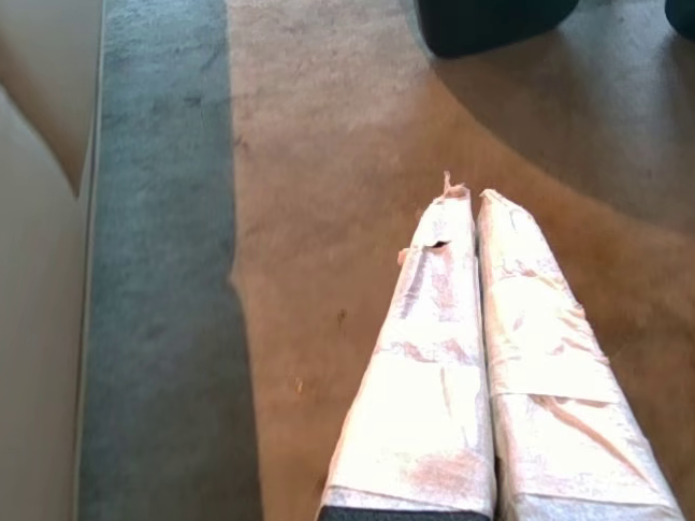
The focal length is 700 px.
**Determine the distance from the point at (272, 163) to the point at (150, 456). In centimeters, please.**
Just about 39.5 centimeters.

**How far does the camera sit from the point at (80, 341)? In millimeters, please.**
Its depth is about 655 millimeters.

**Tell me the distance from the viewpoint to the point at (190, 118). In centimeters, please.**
98.8 centimeters, roughly.

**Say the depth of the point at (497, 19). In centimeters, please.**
It's 96.0 centimeters away.

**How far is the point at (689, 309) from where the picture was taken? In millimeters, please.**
The depth is 795 millimeters.

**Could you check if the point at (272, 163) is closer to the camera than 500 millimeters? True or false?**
False

